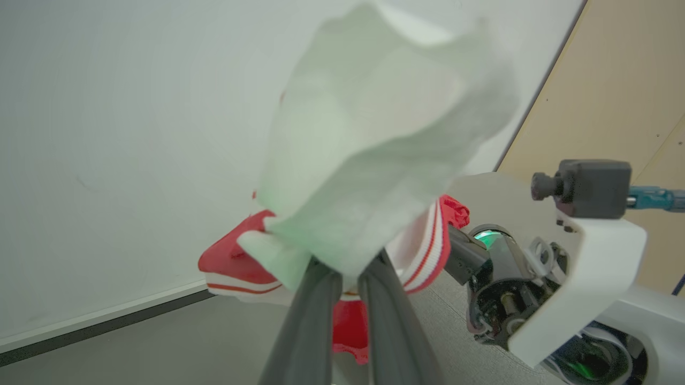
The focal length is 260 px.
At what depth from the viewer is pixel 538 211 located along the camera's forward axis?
842 mm

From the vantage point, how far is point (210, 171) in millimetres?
533

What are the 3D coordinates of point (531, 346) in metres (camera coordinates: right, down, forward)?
(0.106, 0.080, 0.142)

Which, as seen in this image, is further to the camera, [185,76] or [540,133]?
[540,133]

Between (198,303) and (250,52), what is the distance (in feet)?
2.098

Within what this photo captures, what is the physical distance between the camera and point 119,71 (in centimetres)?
36.9

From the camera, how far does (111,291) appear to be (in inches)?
20.46

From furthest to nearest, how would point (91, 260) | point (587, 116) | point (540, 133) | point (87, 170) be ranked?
point (540, 133), point (587, 116), point (91, 260), point (87, 170)

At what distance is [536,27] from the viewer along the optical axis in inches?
38.37

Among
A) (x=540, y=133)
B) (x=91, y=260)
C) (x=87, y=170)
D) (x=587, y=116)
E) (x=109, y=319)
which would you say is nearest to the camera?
(x=87, y=170)

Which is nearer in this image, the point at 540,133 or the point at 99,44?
the point at 99,44

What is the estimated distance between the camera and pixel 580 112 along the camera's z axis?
1100 mm

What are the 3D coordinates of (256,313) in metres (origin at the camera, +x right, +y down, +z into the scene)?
(-0.241, 0.308, 0.727)

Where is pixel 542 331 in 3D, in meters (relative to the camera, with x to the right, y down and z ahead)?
(0.111, 0.071, 0.139)

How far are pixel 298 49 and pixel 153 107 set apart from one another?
0.282 meters

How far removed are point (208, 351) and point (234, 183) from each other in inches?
15.94

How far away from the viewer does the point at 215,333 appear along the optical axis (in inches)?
25.46

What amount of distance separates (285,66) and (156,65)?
0.738ft

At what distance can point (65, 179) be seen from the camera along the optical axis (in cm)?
38.8

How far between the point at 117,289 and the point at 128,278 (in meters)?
0.032

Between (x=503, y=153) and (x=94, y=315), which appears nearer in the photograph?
(x=94, y=315)

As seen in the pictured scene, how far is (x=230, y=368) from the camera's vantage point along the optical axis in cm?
58.7
